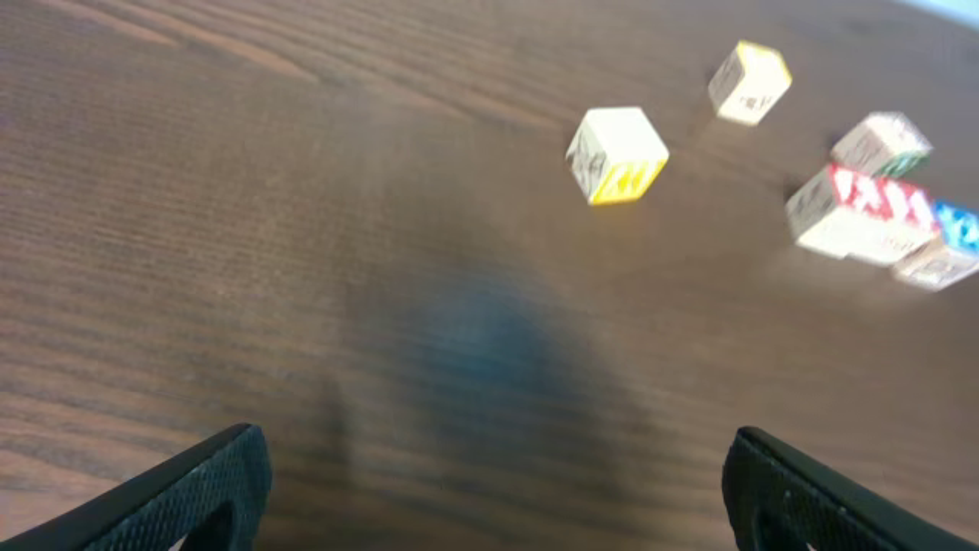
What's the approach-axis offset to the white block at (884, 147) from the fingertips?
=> 21.4 centimetres.
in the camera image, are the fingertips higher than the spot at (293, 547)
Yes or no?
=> Yes.
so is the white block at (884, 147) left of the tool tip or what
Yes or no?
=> No.
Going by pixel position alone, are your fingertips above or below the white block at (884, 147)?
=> Below.
